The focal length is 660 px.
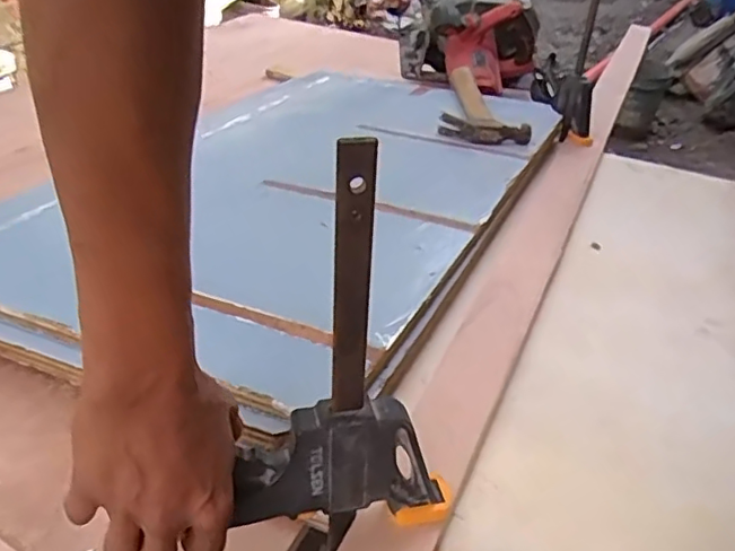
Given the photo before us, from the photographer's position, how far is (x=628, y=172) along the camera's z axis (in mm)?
1020

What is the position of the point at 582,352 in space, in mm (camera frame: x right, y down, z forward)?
(208, 75, 629)

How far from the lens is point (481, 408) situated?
53.5 centimetres

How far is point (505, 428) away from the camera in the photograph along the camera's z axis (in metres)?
0.524

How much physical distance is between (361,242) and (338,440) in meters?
0.122

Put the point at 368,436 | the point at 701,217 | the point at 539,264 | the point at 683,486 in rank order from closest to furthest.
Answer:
the point at 368,436 < the point at 683,486 < the point at 539,264 < the point at 701,217

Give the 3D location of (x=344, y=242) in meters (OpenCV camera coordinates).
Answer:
(-0.011, -0.016, 0.317)

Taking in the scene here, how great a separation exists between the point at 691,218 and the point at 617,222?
128 mm

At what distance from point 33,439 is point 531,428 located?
0.394 meters

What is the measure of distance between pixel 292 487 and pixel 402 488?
74 mm

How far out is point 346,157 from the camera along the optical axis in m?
0.295

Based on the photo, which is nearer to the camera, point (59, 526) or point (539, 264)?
point (59, 526)

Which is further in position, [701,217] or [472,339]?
[701,217]

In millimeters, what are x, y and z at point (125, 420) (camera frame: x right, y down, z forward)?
(-111, 67, 303)

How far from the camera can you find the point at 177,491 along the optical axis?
0.327m

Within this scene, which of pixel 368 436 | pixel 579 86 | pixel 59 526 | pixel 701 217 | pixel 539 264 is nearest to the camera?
pixel 368 436

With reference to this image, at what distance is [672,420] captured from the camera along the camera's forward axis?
1.836 ft

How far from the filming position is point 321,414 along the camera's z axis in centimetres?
37.2

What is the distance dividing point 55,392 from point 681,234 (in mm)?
758

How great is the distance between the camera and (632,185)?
3.234 feet

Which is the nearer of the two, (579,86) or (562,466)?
(562,466)

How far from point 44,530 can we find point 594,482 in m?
0.393

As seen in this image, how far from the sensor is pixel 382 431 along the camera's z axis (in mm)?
379
